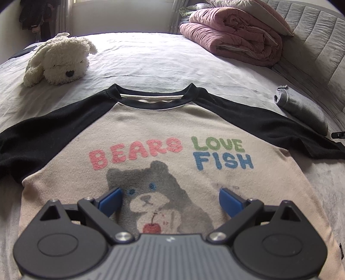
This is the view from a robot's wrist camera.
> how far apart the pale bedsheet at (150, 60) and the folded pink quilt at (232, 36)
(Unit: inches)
20.7
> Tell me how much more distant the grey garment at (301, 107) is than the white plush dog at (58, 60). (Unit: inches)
2.7
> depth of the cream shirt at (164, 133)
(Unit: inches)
8.3
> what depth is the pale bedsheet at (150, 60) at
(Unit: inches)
17.5
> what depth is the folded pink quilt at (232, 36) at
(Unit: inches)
24.7
